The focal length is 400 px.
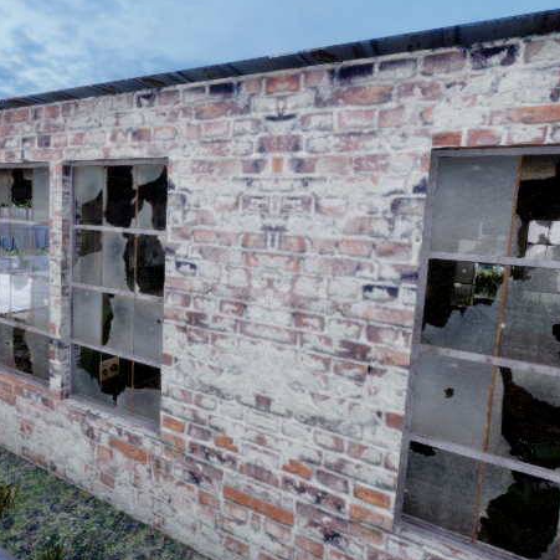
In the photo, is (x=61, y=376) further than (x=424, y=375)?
No

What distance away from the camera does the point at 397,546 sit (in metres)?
3.50

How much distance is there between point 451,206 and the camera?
46.8 ft

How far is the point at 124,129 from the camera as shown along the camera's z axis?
430cm

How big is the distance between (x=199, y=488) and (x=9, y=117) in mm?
5376

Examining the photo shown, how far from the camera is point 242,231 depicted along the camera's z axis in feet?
12.5

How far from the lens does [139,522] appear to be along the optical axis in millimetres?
4775

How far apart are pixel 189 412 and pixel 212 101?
3252mm

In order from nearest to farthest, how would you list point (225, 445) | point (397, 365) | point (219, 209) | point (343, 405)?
point (397, 365) → point (343, 405) → point (219, 209) → point (225, 445)

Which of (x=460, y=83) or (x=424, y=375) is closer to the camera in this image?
(x=460, y=83)

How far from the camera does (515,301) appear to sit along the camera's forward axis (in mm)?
13818

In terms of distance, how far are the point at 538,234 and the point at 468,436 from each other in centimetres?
1851

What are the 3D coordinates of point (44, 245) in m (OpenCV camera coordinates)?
(-21.30, -3.17, 34.27)

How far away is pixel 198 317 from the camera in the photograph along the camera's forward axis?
4134 mm

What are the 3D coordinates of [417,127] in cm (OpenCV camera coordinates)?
(105, -118, 309)

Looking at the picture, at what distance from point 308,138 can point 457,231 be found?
40.6ft

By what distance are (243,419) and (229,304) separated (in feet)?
3.79

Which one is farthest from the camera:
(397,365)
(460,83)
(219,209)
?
(219,209)

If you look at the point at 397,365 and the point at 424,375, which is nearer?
the point at 397,365

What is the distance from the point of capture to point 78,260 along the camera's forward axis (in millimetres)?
5197

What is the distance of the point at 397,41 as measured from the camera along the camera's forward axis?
2886 millimetres

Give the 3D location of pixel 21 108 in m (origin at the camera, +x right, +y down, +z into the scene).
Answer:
(-3.47, -2.30, 5.01)

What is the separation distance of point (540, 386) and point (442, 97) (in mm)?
9569
